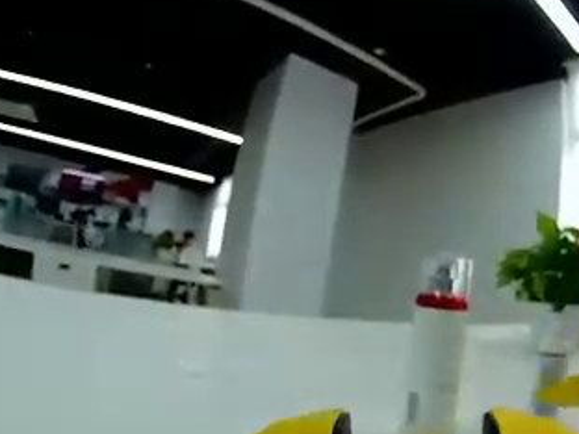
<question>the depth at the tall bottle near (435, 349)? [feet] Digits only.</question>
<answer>1.0</answer>
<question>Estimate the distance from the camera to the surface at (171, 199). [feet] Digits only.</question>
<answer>15.3</answer>
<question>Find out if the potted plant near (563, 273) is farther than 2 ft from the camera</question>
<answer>yes</answer>
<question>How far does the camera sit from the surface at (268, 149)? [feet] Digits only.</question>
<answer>9.6</answer>
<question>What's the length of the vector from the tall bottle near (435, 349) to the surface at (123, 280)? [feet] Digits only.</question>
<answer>8.8</answer>
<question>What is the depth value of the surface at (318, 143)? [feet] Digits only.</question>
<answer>10.3</answer>
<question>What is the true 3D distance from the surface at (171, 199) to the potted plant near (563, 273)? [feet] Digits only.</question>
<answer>14.5</answer>
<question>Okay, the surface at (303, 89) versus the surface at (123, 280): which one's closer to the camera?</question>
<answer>surface at (123, 280)</answer>
